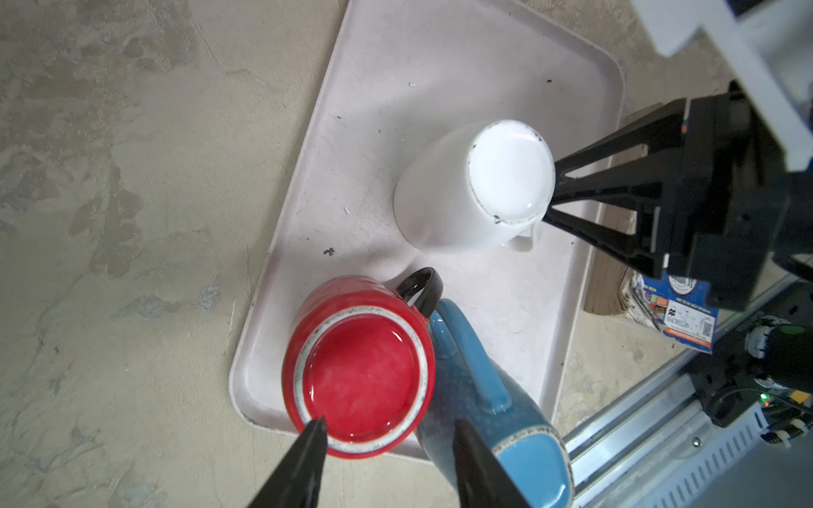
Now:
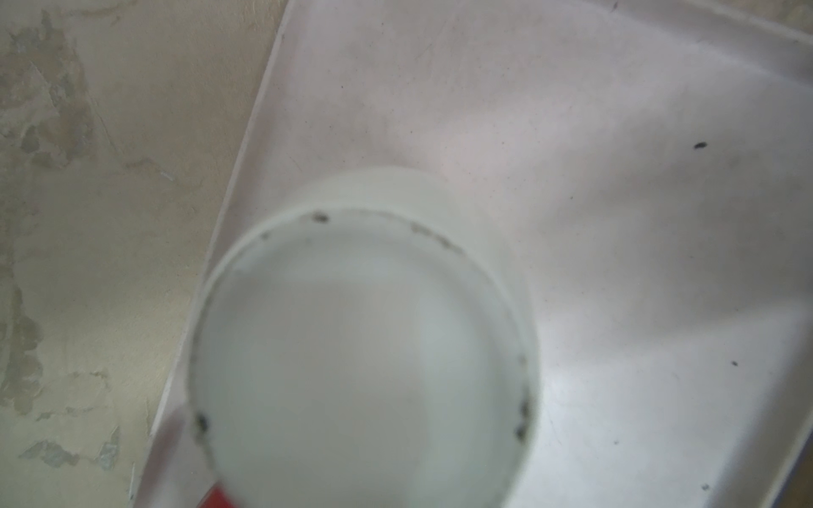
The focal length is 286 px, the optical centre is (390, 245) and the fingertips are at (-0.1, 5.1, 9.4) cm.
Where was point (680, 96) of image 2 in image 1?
[539, 58]
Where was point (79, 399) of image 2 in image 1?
[181, 254]
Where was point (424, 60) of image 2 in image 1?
[426, 27]
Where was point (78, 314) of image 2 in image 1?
[180, 184]
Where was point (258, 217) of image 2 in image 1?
[334, 109]
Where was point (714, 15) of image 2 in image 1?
[547, 22]
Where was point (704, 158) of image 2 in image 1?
[550, 86]
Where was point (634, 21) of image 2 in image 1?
[517, 21]
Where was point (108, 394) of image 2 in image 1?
[210, 246]
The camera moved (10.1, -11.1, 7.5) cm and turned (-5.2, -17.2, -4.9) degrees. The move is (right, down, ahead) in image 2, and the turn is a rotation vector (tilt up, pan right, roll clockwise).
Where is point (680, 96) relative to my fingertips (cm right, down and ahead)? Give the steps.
In image 1: (539, 58)
Lens distortion: small, but non-square pixels can throw off triangulation
Estimated depth ≈ 12.5 cm
Right of the camera ≈ 12.8 cm
Down from the camera ≈ -6.1 cm
Offset = (right, down, depth) - fingertips = (12.8, -6.1, 12.5) - (-0.1, 5.1, 9.4) = (12.9, -11.2, 3.1) cm
Is that point where the fingertips would close? no
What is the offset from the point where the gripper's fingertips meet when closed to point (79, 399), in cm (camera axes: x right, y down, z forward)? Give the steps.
In image 1: (181, 254)
Lens distortion: small
With the camera's turn undone = (181, 254) rotated by (5.2, 17.2, 4.9) degrees = (292, 216)
Disparity in x = 292 - 79 = 213 px
Pixels from centre = 292 - 390 = -98 px
Depth = (focal length × move right - pixels from centre × move ahead) / disparity = (286 × 10.1 - (-98) × 7.5) / 213 = (2888.6 - (-735)) / 213 = 3623.6 / 213 = 17.0 cm
Right of the camera ≈ -18.5 cm
Down from the camera ≈ 8.7 cm
Offset = (right, down, depth) - fingertips = (-18.5, 8.7, 17.0) - (-0.1, 5.1, 9.4) = (-18.4, 3.6, 7.6) cm
Is that point where the fingertips would close? no
